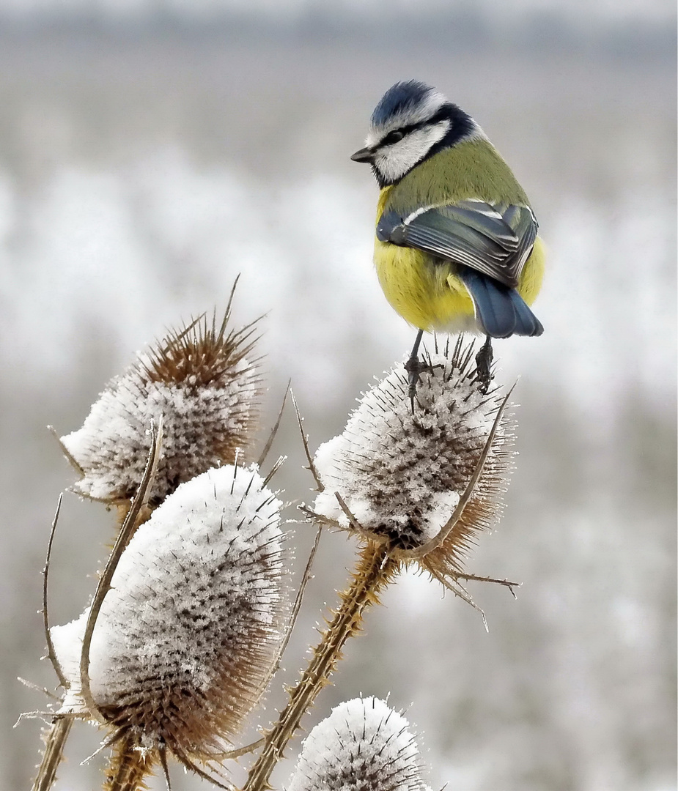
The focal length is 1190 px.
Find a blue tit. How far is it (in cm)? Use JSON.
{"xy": [451, 225], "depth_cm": 34.0}
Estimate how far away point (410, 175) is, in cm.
37.4
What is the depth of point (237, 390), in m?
0.30
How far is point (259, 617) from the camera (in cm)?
26.4
